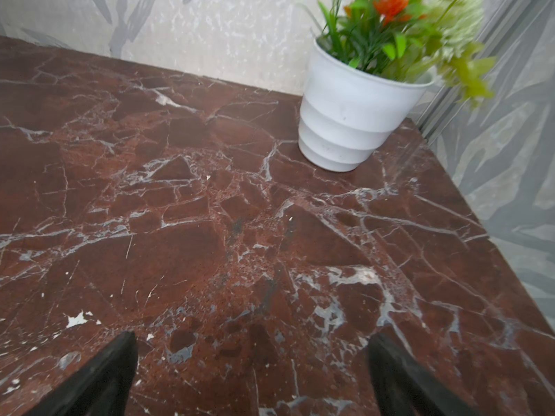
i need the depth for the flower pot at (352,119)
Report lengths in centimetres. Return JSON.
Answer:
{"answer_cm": 25.2}
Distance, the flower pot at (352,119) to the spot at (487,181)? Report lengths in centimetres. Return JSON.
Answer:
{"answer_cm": 27.9}
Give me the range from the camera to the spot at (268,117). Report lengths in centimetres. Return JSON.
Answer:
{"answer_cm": 36.9}
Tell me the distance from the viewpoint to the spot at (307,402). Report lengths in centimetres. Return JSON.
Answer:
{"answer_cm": 15.7}
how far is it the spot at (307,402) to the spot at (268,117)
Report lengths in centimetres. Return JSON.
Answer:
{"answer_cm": 33.2}
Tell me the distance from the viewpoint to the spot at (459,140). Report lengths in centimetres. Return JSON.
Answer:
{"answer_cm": 45.1}
